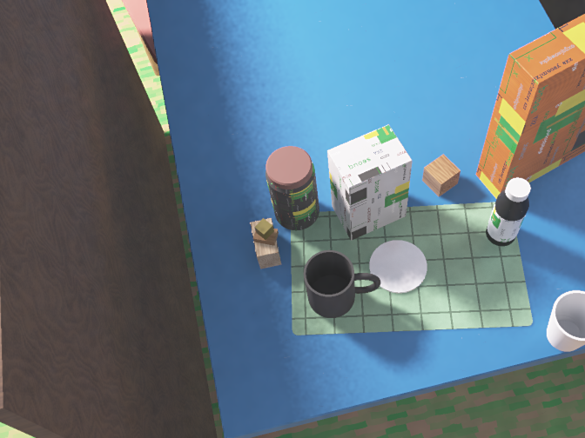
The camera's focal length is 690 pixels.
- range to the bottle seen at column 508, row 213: 95.2 cm
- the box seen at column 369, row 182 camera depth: 93.2 cm
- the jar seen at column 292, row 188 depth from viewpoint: 96.5 cm
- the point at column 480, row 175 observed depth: 108.5 cm
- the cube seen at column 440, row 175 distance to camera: 106.0 cm
